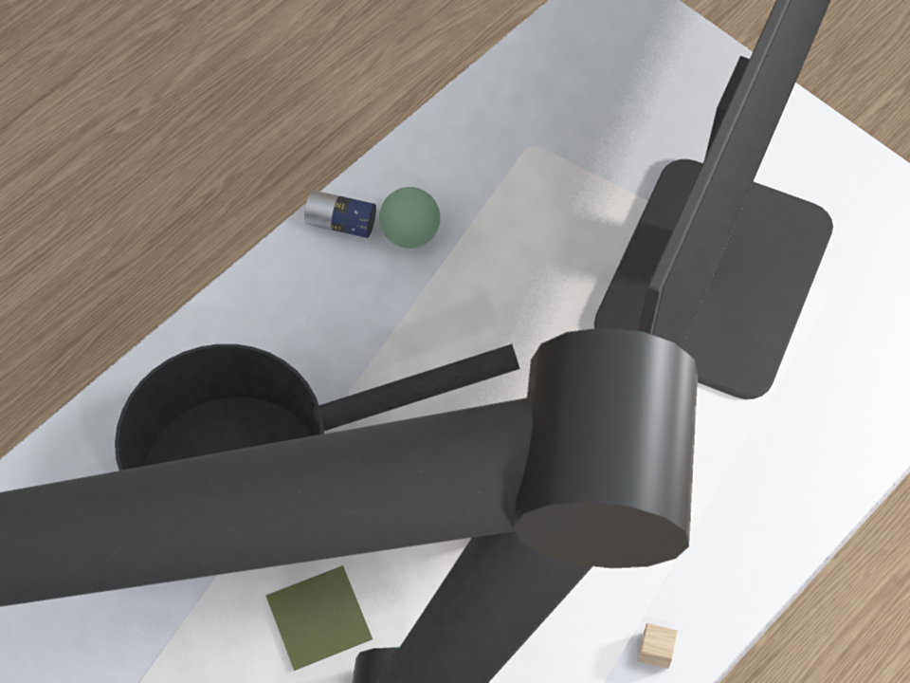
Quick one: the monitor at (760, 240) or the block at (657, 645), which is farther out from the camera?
monitor
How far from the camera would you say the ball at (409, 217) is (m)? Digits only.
1.47
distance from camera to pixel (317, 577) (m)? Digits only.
1.36
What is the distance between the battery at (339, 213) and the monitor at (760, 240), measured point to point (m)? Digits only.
0.39
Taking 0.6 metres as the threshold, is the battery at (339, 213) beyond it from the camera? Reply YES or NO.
YES
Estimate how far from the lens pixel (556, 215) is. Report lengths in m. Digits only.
1.53
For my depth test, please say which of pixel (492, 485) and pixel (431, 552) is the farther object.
pixel (431, 552)
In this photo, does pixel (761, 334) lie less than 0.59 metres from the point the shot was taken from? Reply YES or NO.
NO
